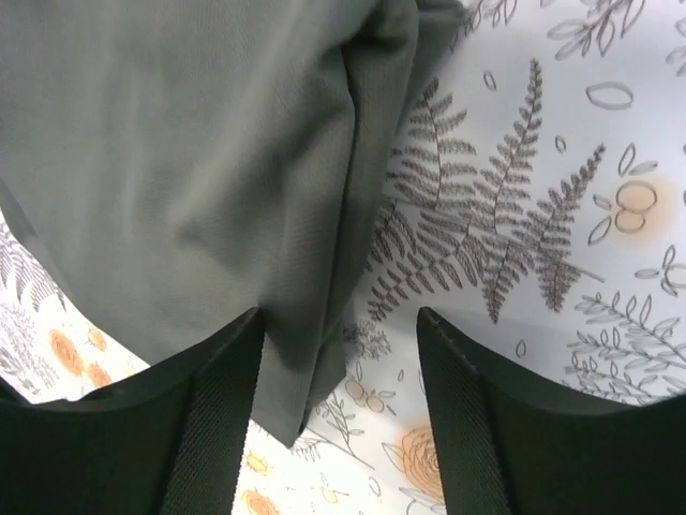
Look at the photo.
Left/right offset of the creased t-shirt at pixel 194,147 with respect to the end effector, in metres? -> 0.049m left.
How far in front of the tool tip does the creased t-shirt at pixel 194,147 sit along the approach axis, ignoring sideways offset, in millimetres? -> The creased t-shirt at pixel 194,147 is 40mm ahead.
